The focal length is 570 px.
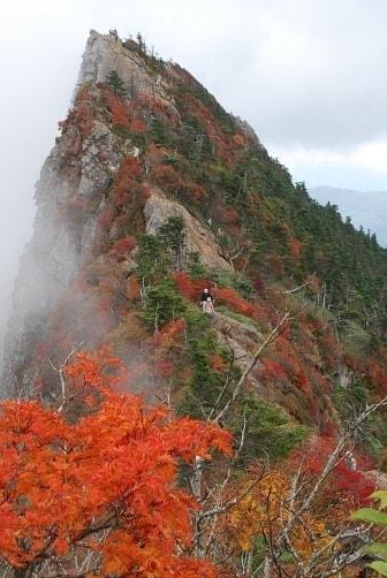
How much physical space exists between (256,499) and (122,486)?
38.6 feet

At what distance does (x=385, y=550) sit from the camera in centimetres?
407

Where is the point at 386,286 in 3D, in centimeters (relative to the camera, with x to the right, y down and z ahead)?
(2597, -42, 7667)

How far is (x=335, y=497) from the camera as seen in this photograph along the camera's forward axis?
17.7 metres

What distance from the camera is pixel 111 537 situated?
5.32 m

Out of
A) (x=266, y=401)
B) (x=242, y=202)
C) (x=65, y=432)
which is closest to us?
(x=65, y=432)

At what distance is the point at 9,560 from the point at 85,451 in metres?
1.16

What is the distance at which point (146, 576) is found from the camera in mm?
5015

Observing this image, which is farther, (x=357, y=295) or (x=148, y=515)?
(x=357, y=295)

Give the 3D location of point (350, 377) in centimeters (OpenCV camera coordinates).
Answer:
(1312, 732, 4790)

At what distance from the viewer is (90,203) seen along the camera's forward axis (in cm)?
4923

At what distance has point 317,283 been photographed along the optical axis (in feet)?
187

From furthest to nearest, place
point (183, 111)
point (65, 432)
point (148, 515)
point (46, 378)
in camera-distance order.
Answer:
point (183, 111)
point (46, 378)
point (65, 432)
point (148, 515)

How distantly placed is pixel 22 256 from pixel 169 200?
22699 mm

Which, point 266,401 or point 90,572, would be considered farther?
point 266,401

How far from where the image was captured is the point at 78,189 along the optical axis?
168 ft

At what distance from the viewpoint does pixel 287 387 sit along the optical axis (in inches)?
1196

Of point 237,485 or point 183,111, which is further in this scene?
point 183,111

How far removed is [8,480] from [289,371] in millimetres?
28662

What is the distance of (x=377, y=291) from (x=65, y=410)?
2603 inches

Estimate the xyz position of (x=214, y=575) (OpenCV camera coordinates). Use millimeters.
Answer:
(210, 2829, 5772)

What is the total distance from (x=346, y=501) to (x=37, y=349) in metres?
33.6

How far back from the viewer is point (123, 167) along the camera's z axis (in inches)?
1845
